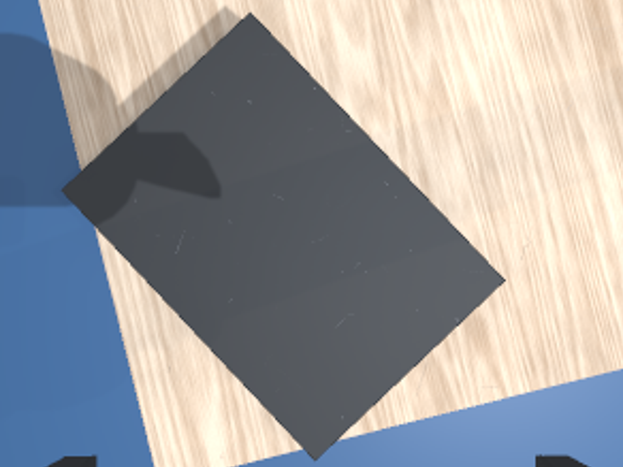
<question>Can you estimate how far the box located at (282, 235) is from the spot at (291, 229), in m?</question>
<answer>0.006 meters.</answer>
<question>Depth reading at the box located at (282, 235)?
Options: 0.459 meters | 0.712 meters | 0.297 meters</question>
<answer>0.459 meters</answer>
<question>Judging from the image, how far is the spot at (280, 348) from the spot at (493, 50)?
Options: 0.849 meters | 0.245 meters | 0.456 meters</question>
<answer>0.245 meters</answer>
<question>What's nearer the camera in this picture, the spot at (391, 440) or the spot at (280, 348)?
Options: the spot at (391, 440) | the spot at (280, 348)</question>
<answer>the spot at (280, 348)</answer>
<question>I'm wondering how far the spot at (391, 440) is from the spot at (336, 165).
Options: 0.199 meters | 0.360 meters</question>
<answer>0.199 meters</answer>
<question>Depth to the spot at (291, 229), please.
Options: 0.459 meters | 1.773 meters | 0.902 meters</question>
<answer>0.459 meters</answer>
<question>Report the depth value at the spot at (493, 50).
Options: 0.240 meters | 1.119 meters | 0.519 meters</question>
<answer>0.519 meters</answer>
